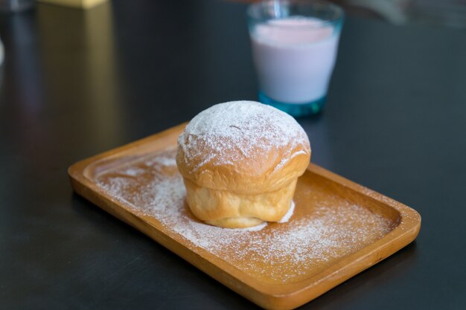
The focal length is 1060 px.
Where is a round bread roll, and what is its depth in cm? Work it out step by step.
Position in the image: (242, 163)
Edge pixels: (188, 202), (297, 123)
Apparent span = √((297 - 188)² + (202 - 123)²) = 135 px
Actual span ≈ 8.7 cm
Depth = focal length · actual span / apparent span = 1060 · 8.7 / 135 = 68.3 cm
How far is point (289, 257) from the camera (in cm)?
66.2
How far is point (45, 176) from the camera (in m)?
0.774
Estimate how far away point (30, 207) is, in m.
0.729
